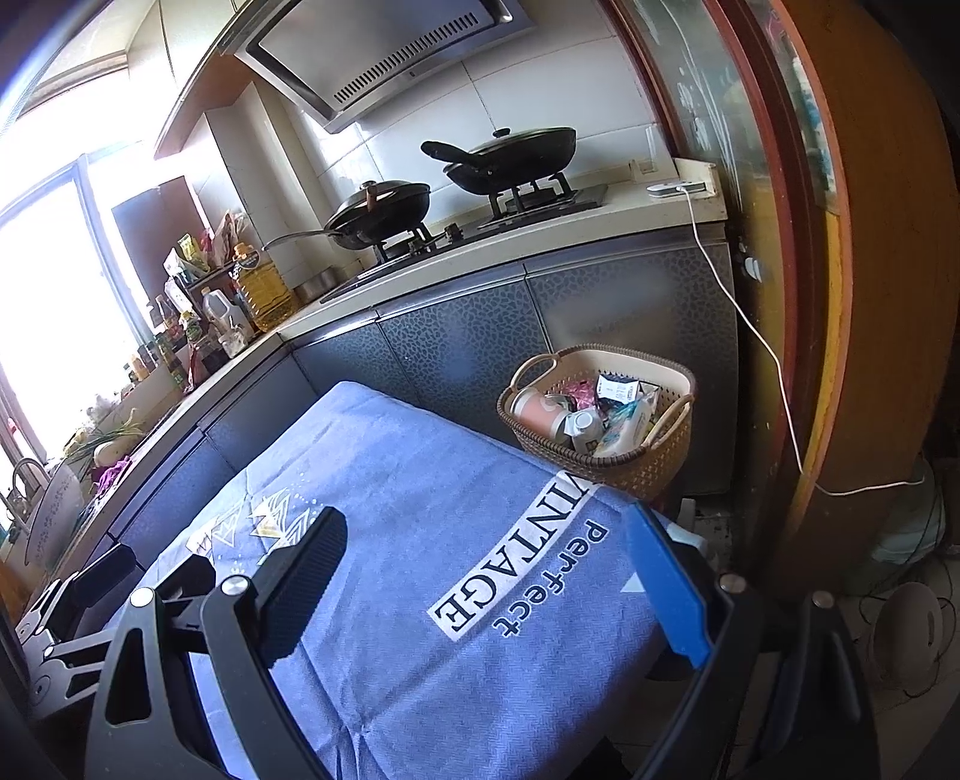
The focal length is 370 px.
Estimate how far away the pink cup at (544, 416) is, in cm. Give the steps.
Physical size ≈ 9.0 cm
Endpoints: (516, 397), (562, 429)
Apparent size = √((562 - 516)² + (429 - 397)²) = 56 px
Depth = focal length · physical size / apparent size = 370 · 9.0 / 56 = 59.5 cm
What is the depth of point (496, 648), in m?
0.20
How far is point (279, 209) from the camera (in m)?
1.18
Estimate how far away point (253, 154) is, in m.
1.02
